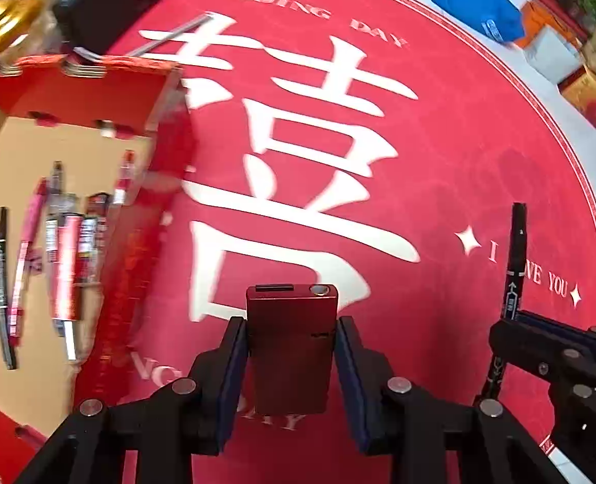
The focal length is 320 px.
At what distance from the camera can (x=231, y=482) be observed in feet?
0.595

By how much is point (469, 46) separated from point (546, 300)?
1.107ft

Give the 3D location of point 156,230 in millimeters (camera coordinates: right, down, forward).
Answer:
(-93, -8, 194)

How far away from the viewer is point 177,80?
5.90 inches

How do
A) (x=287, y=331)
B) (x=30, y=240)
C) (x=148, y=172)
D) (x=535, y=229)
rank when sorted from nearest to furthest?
(x=287, y=331) → (x=148, y=172) → (x=30, y=240) → (x=535, y=229)

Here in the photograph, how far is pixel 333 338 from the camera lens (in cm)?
11.6

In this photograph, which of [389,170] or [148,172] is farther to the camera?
[389,170]

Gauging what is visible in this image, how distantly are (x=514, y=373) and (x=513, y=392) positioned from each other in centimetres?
2.0

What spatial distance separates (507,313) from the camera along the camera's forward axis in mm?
122

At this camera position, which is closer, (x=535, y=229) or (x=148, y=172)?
(x=148, y=172)

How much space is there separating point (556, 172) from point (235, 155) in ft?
1.281

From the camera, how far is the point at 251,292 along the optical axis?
4.43 inches

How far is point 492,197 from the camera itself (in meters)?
0.267

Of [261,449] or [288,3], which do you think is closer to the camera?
[261,449]

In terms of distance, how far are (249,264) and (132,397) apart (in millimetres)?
133

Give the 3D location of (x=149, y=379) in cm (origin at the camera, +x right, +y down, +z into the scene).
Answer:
(-10.5, 9.7, 19.0)

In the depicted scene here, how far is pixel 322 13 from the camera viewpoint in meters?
0.290

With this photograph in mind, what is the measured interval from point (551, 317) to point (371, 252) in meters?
0.231

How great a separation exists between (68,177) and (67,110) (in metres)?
0.058

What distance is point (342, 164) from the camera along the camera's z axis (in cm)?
24.7

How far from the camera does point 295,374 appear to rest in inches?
4.79

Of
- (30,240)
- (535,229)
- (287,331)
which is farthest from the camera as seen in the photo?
(535,229)

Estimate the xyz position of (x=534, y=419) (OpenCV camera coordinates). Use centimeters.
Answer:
(25.5, 18.7, 22.5)
